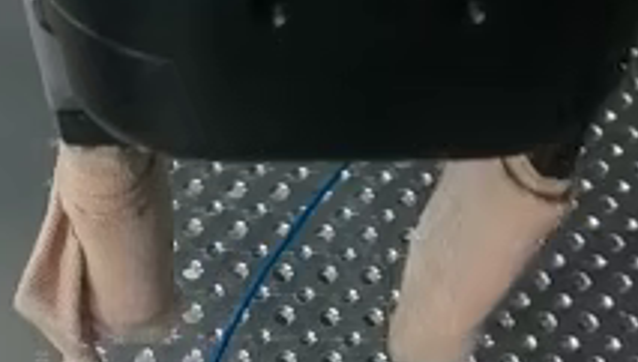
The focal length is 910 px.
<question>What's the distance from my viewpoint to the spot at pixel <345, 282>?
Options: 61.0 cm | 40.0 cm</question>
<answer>40.0 cm</answer>
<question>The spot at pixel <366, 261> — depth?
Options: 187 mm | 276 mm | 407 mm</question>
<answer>407 mm</answer>
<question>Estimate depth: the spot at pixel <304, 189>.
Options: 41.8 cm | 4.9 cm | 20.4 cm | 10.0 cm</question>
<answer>41.8 cm</answer>
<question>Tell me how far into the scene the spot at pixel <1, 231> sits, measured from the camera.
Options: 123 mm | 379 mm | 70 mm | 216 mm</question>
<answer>379 mm</answer>
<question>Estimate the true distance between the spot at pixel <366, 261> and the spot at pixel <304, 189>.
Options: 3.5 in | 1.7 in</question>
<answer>1.7 in</answer>
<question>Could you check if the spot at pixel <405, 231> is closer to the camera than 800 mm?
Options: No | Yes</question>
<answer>Yes</answer>
